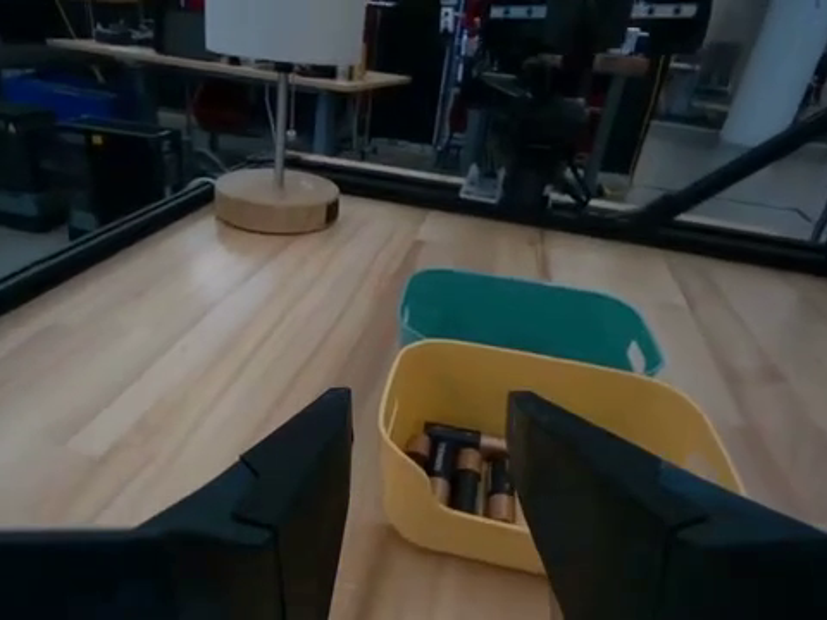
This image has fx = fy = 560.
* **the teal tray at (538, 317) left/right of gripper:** Right
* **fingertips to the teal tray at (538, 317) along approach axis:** 28.2 centimeters
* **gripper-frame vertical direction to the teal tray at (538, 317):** Down
